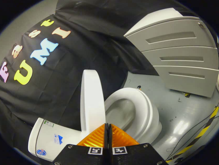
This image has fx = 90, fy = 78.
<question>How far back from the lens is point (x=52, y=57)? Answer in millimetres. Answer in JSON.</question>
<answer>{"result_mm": 872}</answer>
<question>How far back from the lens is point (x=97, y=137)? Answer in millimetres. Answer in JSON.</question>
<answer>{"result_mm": 92}</answer>
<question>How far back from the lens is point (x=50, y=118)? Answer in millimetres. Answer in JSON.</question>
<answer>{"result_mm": 804}</answer>
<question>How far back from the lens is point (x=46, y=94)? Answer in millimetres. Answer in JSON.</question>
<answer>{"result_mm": 829}</answer>
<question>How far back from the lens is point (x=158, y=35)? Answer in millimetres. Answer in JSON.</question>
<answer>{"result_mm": 230}</answer>
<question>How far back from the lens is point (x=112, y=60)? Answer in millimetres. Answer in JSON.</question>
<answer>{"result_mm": 1156}</answer>
